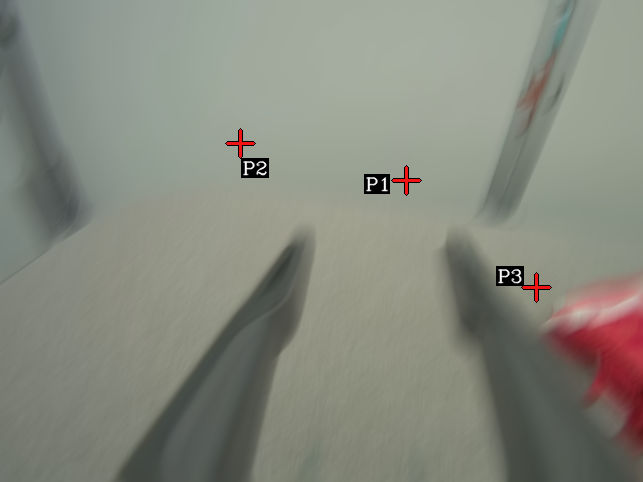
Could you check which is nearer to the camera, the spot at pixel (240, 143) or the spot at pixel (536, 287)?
Looks like the spot at pixel (536, 287).

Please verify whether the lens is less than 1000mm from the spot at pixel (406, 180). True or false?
true

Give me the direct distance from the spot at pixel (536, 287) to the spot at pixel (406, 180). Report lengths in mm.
That's roughly 444mm.

